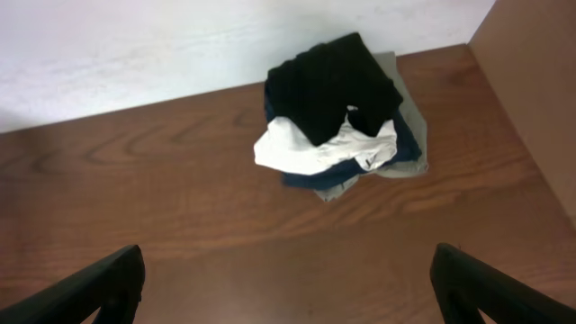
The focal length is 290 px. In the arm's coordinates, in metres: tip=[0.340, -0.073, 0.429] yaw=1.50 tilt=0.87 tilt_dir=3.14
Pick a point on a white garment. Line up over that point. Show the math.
White garment: pixel (286, 153)
Going straight down, the gripper lands at: (307, 291)
Error right in the picture ≈ -0.030 m
Error up in the picture ≈ 0.222 m
Picture right, in the arm's axes = (cos(yaw), sin(yaw)) = (cos(1.50), sin(1.50)) = (0.071, 0.997)
Picture up, in the arm's axes = (-sin(yaw), cos(yaw)) = (-0.997, 0.071)
Move = error right × picture right + error up × picture up = -0.030 × (0.071, 0.997) + 0.222 × (-0.997, 0.071) = (-0.223, -0.014) m
New position = tip + move = (0.340, -0.073) + (-0.223, -0.014) = (0.117, -0.087) m
Distance to move = √((-0.223)² + (-0.014)²) = 0.223 m
Lined up already (within 0.02 m)? 0.223 ≥ 0.02, so no
